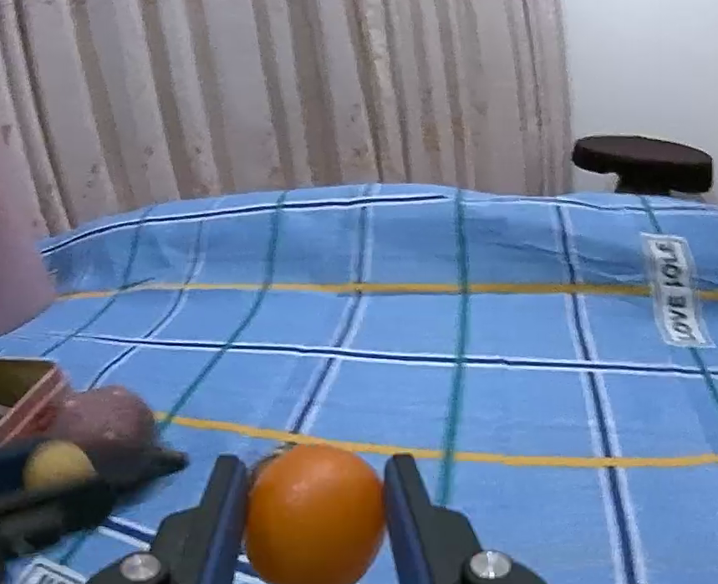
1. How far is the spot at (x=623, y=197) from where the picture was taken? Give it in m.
0.367 metres
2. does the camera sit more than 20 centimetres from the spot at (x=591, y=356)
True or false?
true
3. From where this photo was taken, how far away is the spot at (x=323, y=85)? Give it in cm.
140.7 centimetres
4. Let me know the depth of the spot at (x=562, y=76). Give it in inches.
87.1 inches
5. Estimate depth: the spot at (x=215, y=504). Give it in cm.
9.4 centimetres
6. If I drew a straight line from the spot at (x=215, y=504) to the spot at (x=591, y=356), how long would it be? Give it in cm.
25.3 centimetres
